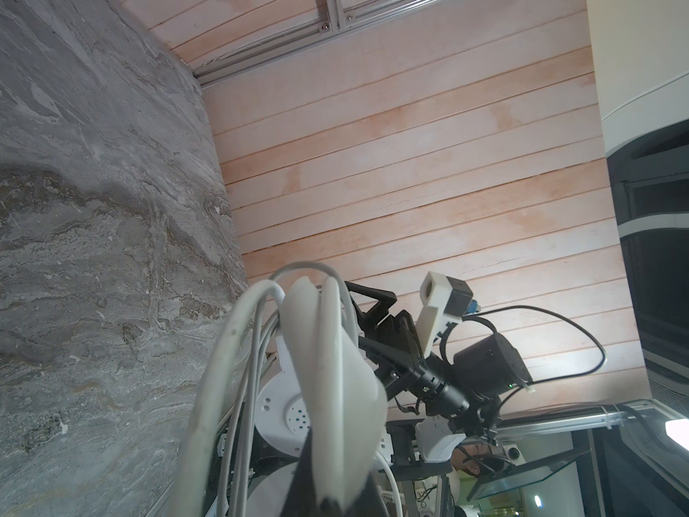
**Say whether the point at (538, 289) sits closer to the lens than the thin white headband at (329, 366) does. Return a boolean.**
False

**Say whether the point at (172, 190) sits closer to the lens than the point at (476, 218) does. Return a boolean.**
True

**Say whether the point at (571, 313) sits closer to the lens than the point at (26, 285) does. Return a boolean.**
False

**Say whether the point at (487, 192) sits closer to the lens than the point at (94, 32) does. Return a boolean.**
False

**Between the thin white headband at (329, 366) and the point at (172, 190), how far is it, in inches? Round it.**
23 inches.

